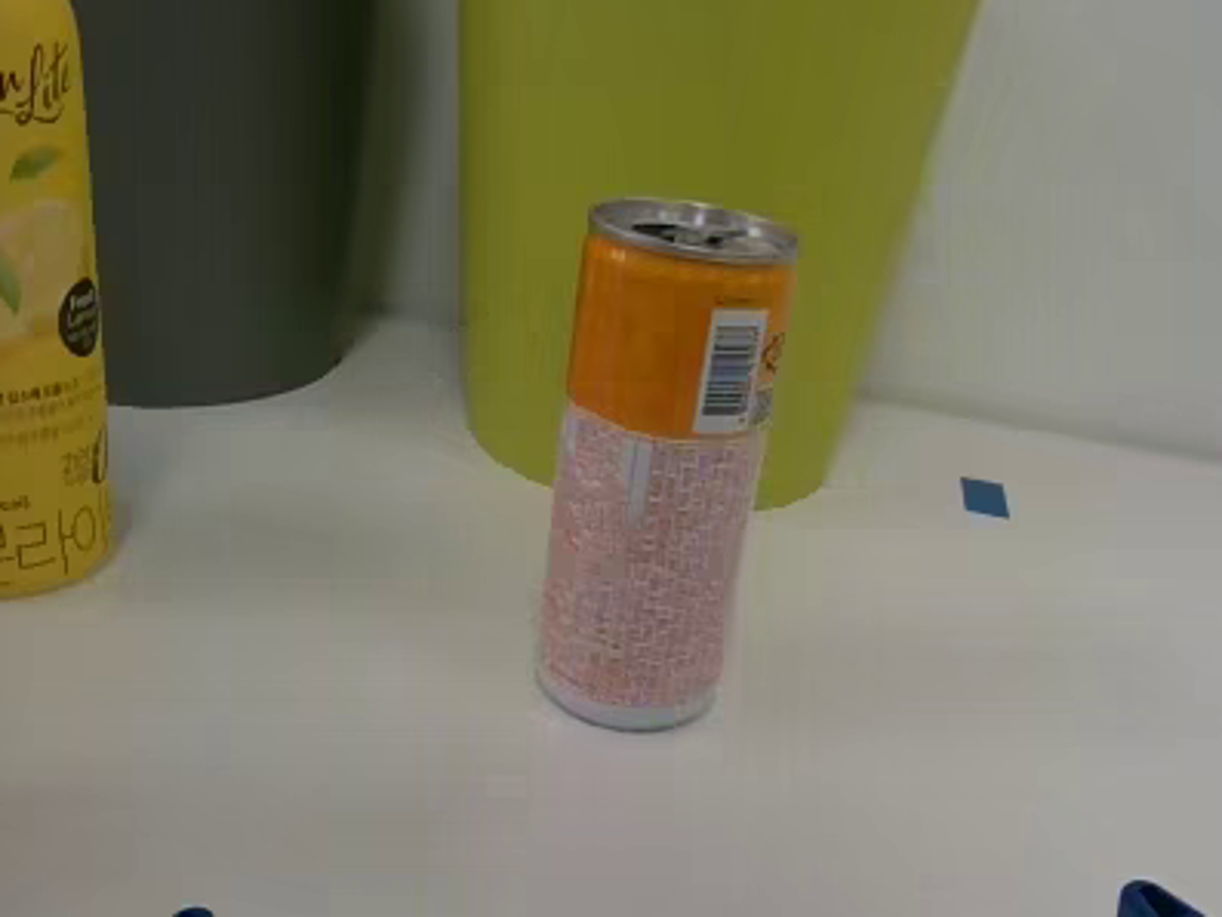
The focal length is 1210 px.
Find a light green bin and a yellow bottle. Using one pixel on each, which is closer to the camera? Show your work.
Light green bin: at (811, 29), depth ≈ 37.3 cm
Yellow bottle: at (20, 370), depth ≈ 31.5 cm
Depths: 31.5 < 37.3
Closer to the camera: yellow bottle
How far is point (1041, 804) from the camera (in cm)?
33.1
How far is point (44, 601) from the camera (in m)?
0.345
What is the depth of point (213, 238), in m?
0.451
